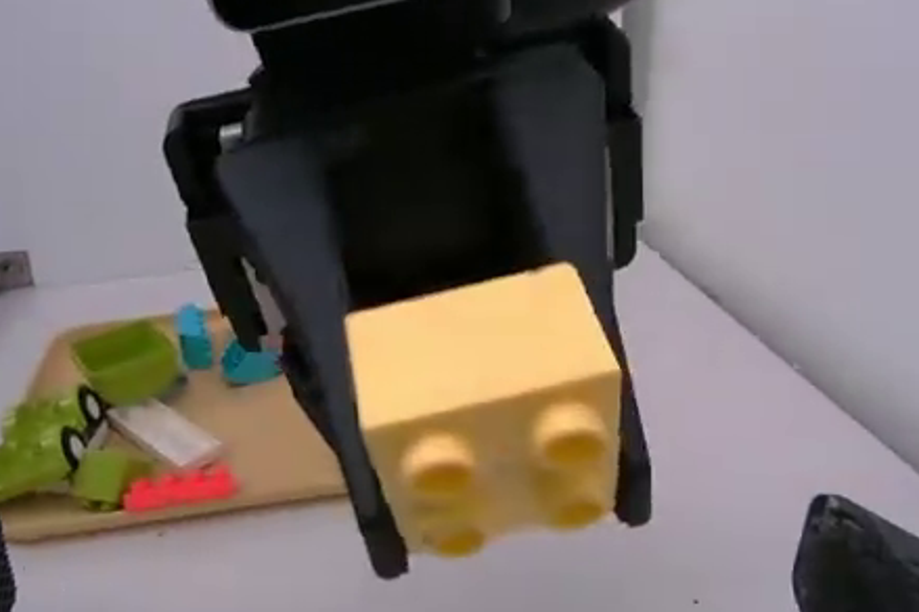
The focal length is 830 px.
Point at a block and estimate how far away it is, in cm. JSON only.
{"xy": [495, 399], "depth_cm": 10.1}
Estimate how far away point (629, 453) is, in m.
0.116
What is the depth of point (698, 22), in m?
0.737
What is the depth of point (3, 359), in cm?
69.6
